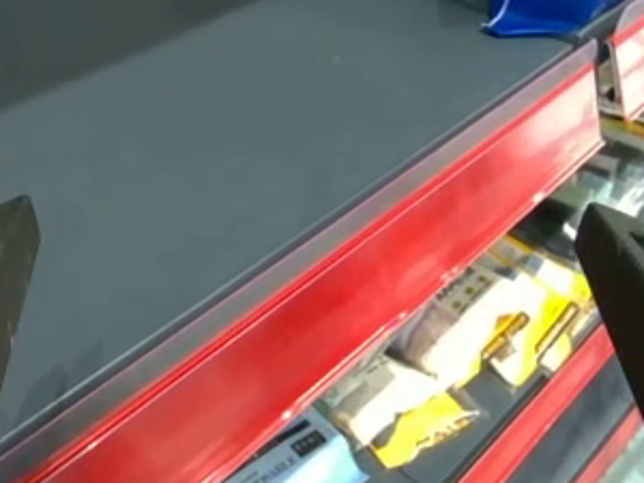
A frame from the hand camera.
measured distance the shelf at [217, 138] to the spot at pixel [383, 59] (inches) = 3.5
camera range gap the spot at pixel [529, 423] over the spot at pixel [129, 434] (inches) = 20.3
the shelf at [217, 138] depth (inches) = 10.6
the spot at pixel [97, 460] observed depth (inches) = 7.1
